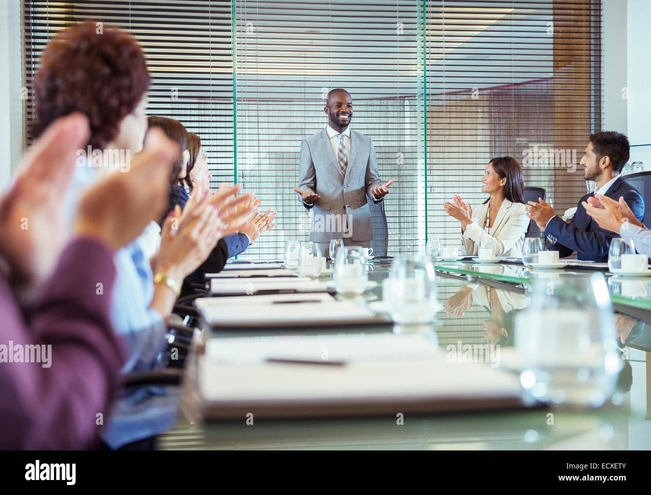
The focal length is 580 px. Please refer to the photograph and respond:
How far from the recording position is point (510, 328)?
1.11 metres

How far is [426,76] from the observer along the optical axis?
187 inches

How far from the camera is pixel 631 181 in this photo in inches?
147

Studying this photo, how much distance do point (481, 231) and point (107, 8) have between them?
127 inches

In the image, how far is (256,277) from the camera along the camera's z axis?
2.02 meters

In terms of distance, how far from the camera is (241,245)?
2824 mm

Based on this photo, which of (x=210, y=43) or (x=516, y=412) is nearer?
(x=516, y=412)

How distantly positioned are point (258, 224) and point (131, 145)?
2127 millimetres

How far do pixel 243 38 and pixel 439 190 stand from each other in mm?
2008

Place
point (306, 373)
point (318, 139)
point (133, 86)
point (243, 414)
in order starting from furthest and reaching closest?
point (318, 139) > point (133, 86) > point (306, 373) > point (243, 414)

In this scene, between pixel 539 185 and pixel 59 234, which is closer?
pixel 59 234

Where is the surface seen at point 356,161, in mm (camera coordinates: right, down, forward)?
(228, -639, 4289)

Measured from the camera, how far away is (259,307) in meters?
1.21

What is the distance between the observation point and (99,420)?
0.62 m

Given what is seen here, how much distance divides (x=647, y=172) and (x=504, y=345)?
3.26 metres

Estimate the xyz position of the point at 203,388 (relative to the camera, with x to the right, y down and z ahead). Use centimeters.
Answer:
(-13, 15, 63)

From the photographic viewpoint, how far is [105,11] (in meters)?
4.41

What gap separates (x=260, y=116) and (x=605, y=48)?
2.93 meters

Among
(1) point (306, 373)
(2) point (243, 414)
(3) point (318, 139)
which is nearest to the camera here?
(2) point (243, 414)

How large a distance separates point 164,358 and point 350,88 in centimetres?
409

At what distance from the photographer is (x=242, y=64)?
15.0ft

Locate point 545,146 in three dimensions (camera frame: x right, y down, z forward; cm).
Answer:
(186, -86, 493)

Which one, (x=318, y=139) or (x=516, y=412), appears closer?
(x=516, y=412)
